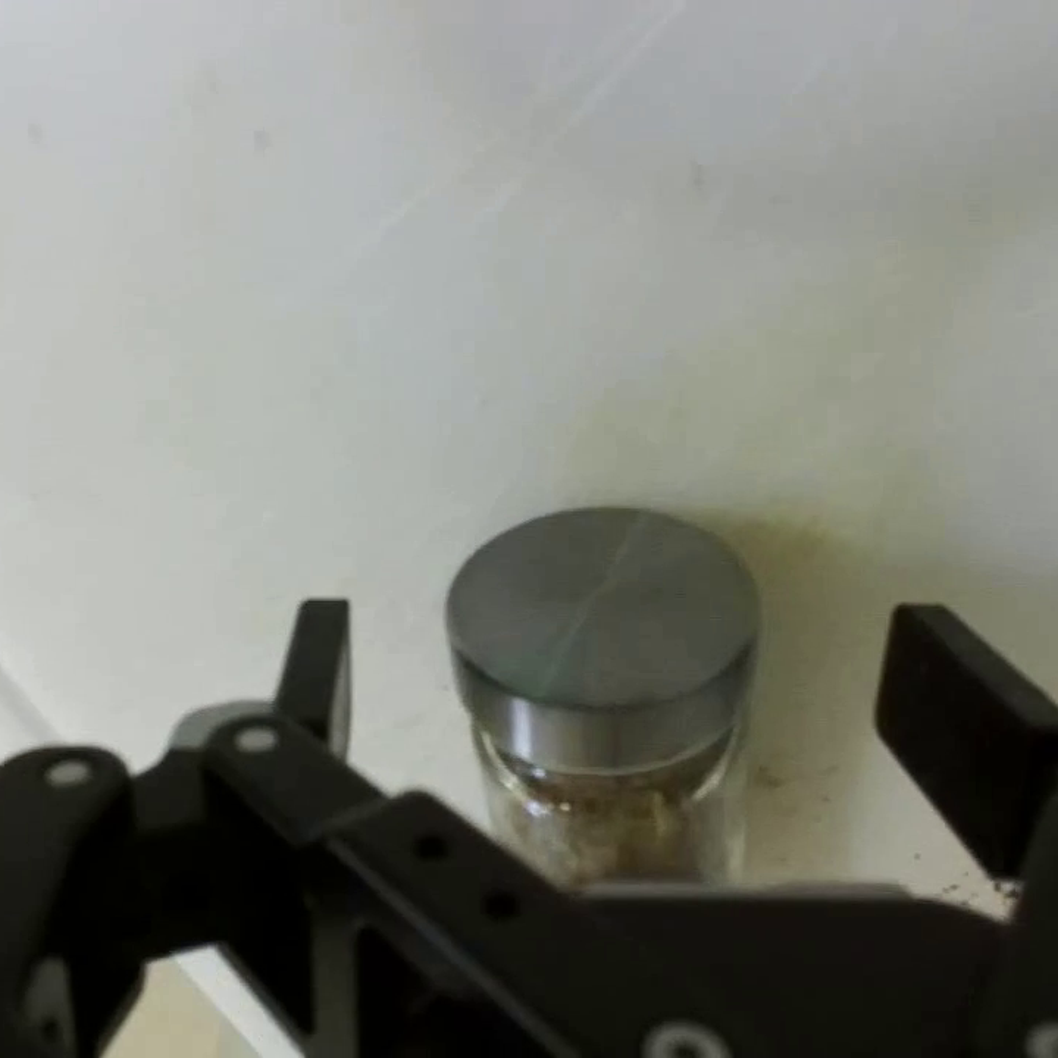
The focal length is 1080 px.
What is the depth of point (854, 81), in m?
0.13
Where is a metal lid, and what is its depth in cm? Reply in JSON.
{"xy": [603, 600], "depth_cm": 15.8}
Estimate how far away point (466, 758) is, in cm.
21.9
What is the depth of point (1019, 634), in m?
0.18
